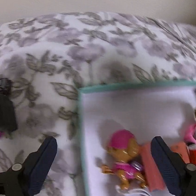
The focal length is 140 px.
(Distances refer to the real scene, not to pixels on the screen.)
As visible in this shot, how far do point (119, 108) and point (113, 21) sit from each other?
9.05 inches

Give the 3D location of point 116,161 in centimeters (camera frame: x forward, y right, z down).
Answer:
(16.9, 2.3, 8.1)

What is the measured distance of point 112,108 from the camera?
0.730 ft

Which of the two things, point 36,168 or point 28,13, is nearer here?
point 36,168

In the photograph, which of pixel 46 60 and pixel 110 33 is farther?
pixel 110 33

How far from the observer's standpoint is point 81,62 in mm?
262

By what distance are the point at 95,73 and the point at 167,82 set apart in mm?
126

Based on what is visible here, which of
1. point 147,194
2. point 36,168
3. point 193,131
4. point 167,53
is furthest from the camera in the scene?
point 167,53

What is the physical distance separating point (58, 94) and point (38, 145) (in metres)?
0.090

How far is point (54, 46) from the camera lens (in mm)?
277

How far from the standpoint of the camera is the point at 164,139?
20.2 centimetres

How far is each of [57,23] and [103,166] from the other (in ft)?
1.086

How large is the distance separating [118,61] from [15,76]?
8.06 inches

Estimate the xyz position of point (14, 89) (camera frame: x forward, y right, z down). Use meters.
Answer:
(0.237, -0.157, -0.017)

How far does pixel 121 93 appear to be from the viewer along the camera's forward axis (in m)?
0.226

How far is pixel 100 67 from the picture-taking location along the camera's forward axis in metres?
0.258

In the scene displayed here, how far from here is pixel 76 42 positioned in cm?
28.4

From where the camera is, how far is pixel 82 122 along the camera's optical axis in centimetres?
19.2

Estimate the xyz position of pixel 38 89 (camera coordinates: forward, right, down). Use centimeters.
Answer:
(23.7, -10.5, -1.5)

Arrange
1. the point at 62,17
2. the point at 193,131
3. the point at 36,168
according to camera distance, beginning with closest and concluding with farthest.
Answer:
1. the point at 36,168
2. the point at 193,131
3. the point at 62,17

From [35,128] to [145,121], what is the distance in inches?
6.90

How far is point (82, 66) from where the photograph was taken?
10.13 inches
